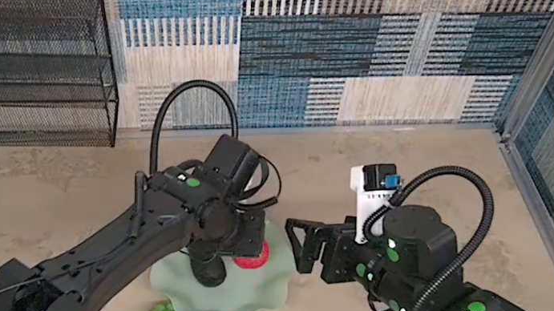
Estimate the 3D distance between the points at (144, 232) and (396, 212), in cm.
25.9
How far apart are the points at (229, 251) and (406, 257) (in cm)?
27.7
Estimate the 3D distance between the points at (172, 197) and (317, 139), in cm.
65.0
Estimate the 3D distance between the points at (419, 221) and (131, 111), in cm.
74.0
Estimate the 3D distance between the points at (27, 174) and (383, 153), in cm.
69.8
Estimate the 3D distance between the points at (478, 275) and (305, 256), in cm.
47.2
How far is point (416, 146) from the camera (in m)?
1.216
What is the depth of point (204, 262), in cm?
100.5
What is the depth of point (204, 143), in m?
1.214
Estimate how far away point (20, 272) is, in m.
0.541
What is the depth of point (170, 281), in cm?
97.9
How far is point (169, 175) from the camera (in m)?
0.691
